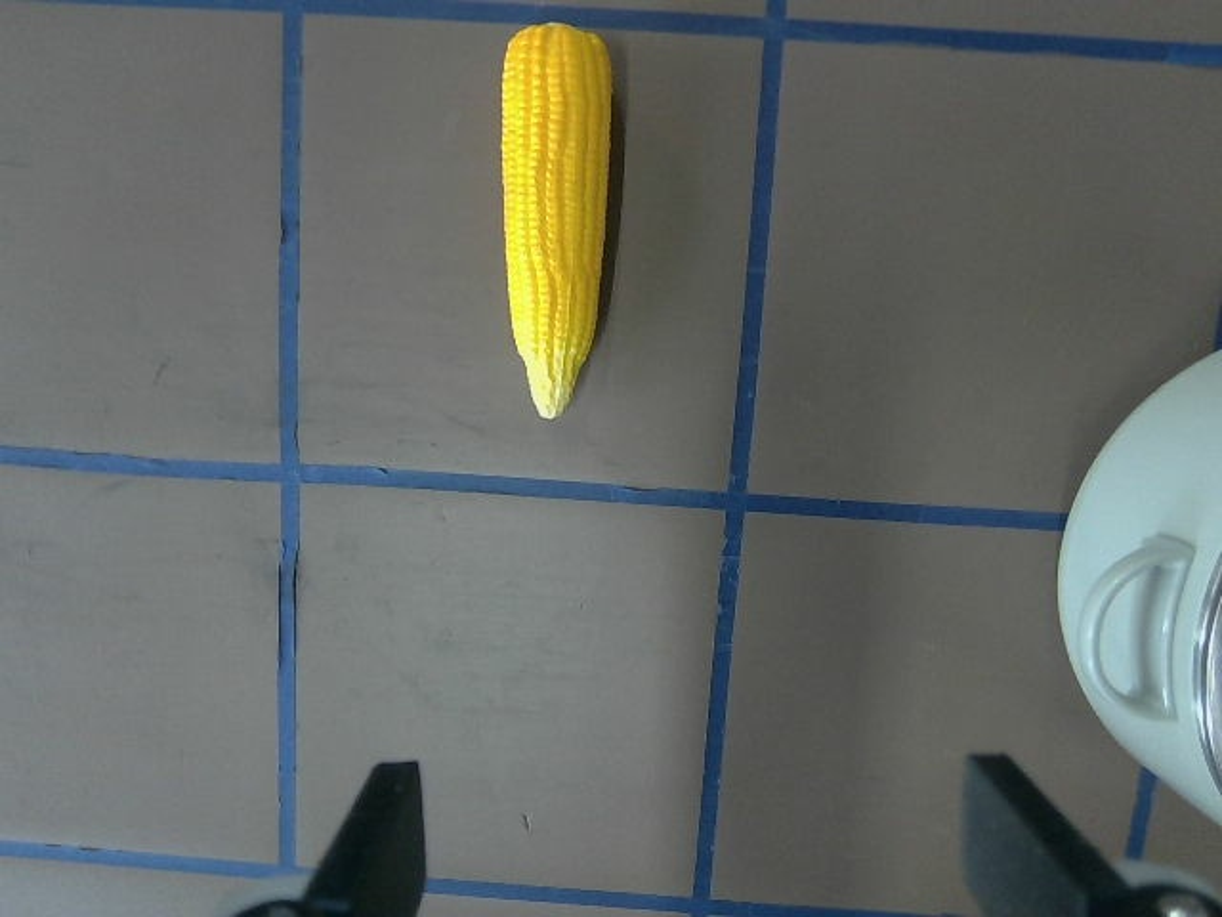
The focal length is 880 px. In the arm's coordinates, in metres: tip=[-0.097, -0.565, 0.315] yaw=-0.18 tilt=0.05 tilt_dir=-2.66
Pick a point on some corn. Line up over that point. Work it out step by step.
Corn: pixel (558, 65)
Going straight down, the gripper lands at: (663, 486)
Gap right in the picture ≈ -0.049 m
Gap up in the picture ≈ 0.203 m
Picture right, in the arm's axes = (cos(yaw), sin(yaw)) = (cos(-0.18), sin(-0.18)) = (0.984, -0.179)
Picture up, in the arm's axes = (-sin(yaw), cos(yaw)) = (0.179, 0.984)
Move = gap right × picture right + gap up × picture up = -0.049 × (0.984, -0.179) + 0.203 × (0.179, 0.984) = (-0.012, 0.209) m
New position = tip + move = (-0.097, -0.565) + (-0.012, 0.209) = (-0.109, -0.356) m
Distance to move = √((-0.012)² + 0.209²) = 0.209 m
Lined up before the move (within 0.02 m)? 0.209 ≥ 0.02, so no
